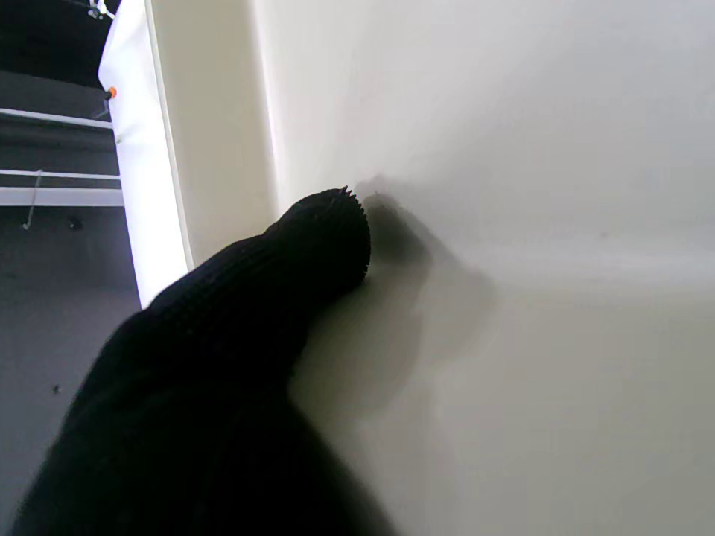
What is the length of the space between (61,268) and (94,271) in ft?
0.58

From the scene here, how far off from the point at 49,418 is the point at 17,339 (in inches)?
18.23

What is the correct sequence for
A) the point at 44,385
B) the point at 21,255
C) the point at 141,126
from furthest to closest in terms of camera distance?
the point at 21,255 > the point at 44,385 > the point at 141,126

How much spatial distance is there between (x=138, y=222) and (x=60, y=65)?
2464 millimetres

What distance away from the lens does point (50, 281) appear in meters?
2.34

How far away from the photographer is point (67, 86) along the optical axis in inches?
91.24

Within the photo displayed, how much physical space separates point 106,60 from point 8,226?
1960 millimetres

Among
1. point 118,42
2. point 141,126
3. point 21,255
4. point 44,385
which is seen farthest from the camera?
point 21,255

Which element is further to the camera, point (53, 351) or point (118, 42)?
point (53, 351)

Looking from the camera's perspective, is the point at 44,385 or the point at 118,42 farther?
the point at 44,385

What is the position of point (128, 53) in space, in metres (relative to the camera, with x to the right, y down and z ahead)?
(-0.505, -0.473, 0.887)

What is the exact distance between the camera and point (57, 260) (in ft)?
7.93

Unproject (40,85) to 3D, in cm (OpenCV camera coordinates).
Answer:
(-178.0, -102.6, 223.8)

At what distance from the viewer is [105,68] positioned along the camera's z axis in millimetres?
1009

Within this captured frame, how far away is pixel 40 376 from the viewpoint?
6.879 feet

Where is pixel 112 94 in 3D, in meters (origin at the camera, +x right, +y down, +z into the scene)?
(-0.586, -0.416, 0.962)

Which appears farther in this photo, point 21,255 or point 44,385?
point 21,255

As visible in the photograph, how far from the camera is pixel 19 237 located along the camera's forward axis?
7.705 feet

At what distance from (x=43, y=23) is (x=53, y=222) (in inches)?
55.86

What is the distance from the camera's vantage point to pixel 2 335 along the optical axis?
2.07 metres

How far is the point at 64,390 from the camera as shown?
6.995 ft

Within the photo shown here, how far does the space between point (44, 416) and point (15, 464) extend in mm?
235

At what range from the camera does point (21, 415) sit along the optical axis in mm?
1972
